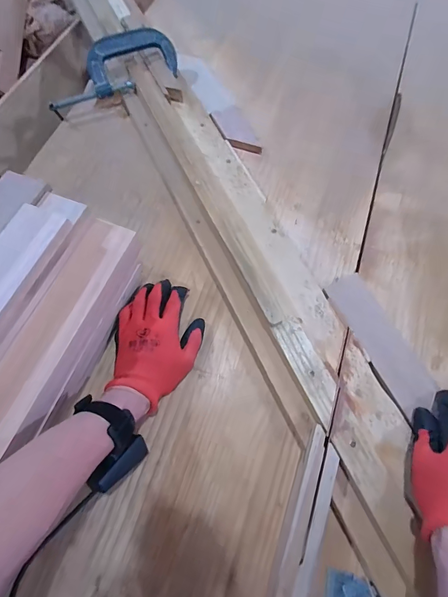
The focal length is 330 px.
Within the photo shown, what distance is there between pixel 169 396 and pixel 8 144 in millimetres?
896

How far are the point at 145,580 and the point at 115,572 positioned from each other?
0.036 meters

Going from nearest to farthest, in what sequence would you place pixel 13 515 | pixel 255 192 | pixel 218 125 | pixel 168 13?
1. pixel 13 515
2. pixel 255 192
3. pixel 218 125
4. pixel 168 13

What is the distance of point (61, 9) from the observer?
1.152m

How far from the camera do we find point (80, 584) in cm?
37.0

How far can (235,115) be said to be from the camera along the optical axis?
65.2cm

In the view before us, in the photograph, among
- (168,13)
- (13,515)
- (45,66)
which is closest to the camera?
(13,515)

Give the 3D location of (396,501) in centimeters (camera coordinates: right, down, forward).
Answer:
(20.3, 23.9, 38.8)

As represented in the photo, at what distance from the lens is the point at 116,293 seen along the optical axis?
17.44 inches

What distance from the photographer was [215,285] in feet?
1.699

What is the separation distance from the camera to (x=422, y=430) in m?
0.395

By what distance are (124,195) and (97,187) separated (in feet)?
0.200

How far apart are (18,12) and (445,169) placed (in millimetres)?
1397

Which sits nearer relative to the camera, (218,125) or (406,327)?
(406,327)

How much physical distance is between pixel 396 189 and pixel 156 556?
0.661 m

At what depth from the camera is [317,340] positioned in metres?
0.456

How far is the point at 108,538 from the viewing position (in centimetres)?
38.8

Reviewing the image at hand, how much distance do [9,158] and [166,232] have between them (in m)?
0.687

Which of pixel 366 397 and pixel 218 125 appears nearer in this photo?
pixel 366 397

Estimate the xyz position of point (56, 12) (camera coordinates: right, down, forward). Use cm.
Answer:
(-57.5, -98.1, 112.9)

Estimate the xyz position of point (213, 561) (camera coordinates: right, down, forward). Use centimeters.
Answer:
(-1.2, 30.3, 37.9)

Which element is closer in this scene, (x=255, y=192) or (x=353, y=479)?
(x=353, y=479)

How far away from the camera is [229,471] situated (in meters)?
0.415
